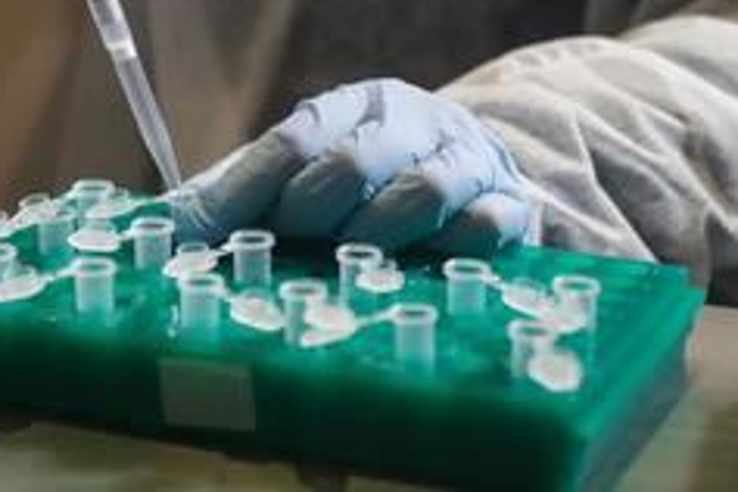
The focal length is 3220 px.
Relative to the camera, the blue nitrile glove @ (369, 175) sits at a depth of 860 mm.
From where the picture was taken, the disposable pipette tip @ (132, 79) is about 936 mm away.
